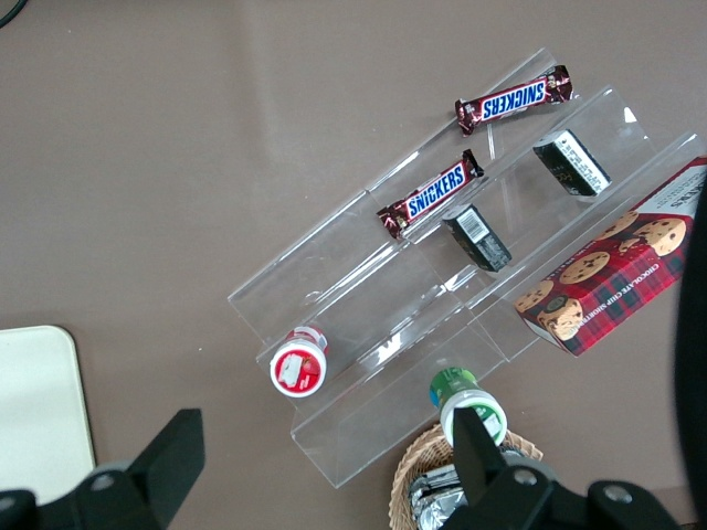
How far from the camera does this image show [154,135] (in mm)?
568

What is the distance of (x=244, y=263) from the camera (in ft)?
1.924

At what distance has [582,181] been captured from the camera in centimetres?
41.8

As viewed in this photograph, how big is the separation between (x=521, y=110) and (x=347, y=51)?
0.774 ft

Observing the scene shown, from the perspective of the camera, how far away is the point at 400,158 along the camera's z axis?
57.9 cm

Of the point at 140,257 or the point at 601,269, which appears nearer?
the point at 601,269

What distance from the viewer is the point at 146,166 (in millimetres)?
572

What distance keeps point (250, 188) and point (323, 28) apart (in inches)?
8.81

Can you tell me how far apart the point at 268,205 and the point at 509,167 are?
31.9 centimetres

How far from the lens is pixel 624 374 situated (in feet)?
1.998

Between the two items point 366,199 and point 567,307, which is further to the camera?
point 366,199

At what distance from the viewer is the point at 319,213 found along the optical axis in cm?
58.3

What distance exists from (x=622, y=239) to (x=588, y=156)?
83mm

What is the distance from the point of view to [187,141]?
0.570 metres

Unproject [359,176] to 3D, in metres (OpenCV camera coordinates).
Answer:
(-0.001, -0.114, 0.581)

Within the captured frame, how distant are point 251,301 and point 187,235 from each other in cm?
12.1

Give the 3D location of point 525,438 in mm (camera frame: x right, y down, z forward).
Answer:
(226, 243, 603)

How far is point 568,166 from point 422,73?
0.245 metres

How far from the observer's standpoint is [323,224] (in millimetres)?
582

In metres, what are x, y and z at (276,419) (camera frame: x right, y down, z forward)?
(-0.116, 0.219, 0.610)

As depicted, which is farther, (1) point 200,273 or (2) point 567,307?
(1) point 200,273
